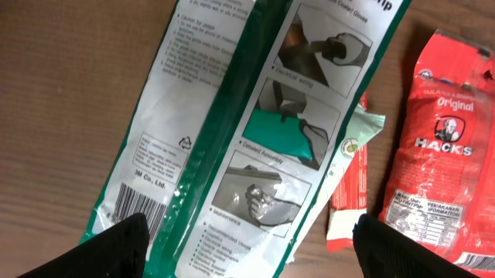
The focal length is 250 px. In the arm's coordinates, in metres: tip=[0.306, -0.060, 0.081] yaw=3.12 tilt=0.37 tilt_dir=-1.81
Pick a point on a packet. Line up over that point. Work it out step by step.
Packet: at (222, 192)
Spot straight below the gripper: (239, 184)
Error right in the image ≈ -0.011 m
Error up in the image ≈ -0.005 m
Image right, in the arm's axes = (cos(yaw), sin(yaw)) = (cos(3.12), sin(3.12)) = (-1.000, 0.022)
Image up, in the arm's axes = (-sin(yaw), cos(yaw)) = (-0.022, -1.000)
Move = error right × image right + error up × image up = -0.011 × (-1.000, 0.022) + (-0.005) × (-0.022, -1.000) = (0.011, 0.005) m
Goal = tip + move = (0.306, -0.060) + (0.011, 0.005) = (0.317, -0.055) m
Length of the move = √(0.011² + 0.005²) = 0.012 m
Lined up before moving (within 0.02 m)? 0.012 < 0.02, so yes
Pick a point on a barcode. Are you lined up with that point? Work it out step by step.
Barcode: at (133, 204)
Spot straight below the gripper: (239, 184)
Error right in the image ≈ -0.070 m
Error up in the image ≈ -0.017 m
Image right, in the arm's axes = (cos(yaw), sin(yaw)) = (cos(3.12), sin(3.12)) = (-1.000, 0.022)
Image up, in the arm's axes = (-sin(yaw), cos(yaw)) = (-0.022, -1.000)
Move = error right × image right + error up × image up = -0.070 × (-1.000, 0.022) + (-0.017) × (-0.022, -1.000) = (0.070, 0.015) m
Goal = tip + move = (0.306, -0.060) + (0.070, 0.015) = (0.376, -0.045) m
Length of the move = √(0.070² + 0.015²) = 0.072 m
Lined up (within 0.02 m)? 0.072 ≥ 0.02, so no
